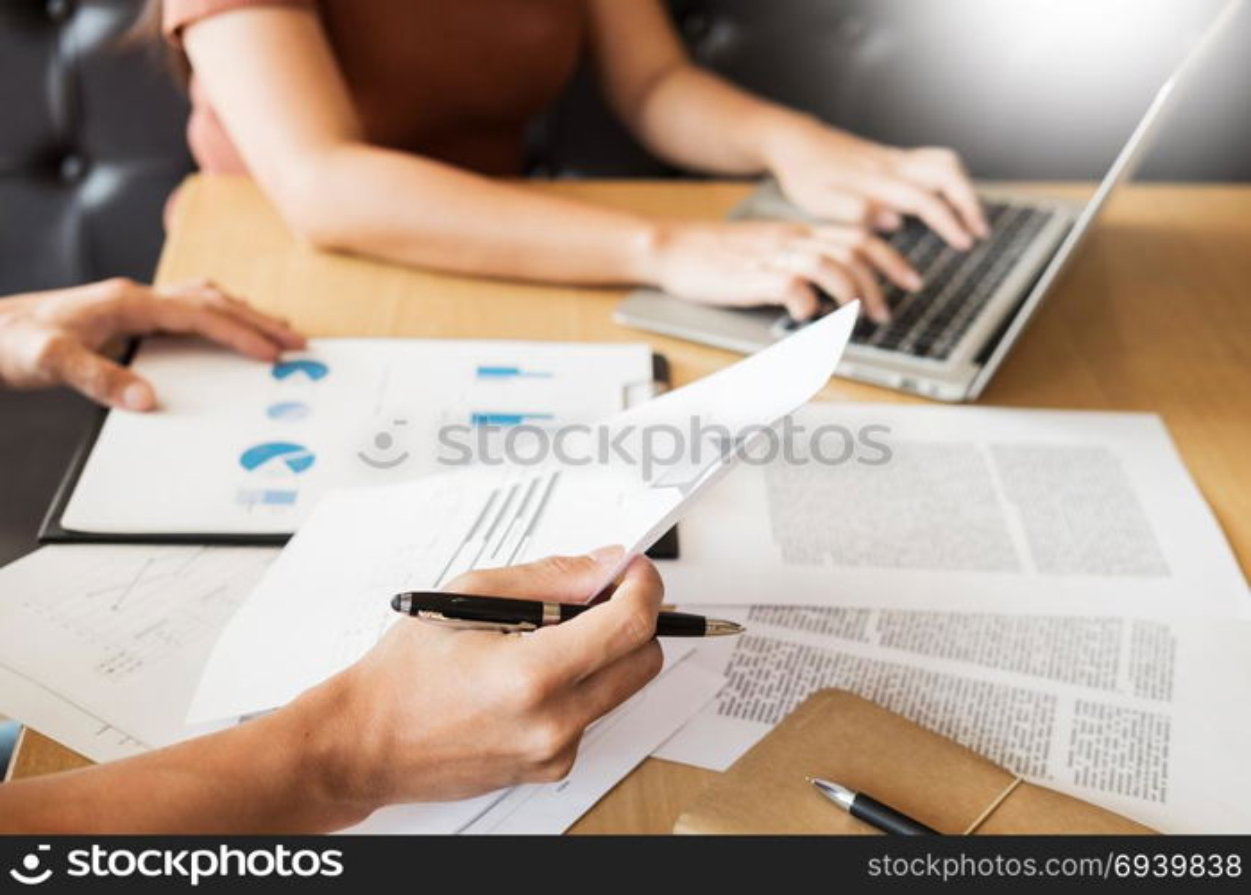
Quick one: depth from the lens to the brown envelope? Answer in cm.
73.9 centimeters
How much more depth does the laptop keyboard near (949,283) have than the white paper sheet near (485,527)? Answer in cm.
25.5 centimeters
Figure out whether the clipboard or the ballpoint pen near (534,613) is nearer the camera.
the ballpoint pen
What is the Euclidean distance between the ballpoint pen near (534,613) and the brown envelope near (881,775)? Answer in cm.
13.9 centimeters
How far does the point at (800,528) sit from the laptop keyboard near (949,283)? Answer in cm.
24.7 centimeters
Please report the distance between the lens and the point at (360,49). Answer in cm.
124.9 centimeters
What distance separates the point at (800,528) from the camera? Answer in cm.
89.1 centimeters
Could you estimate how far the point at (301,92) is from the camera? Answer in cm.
111.4 centimeters
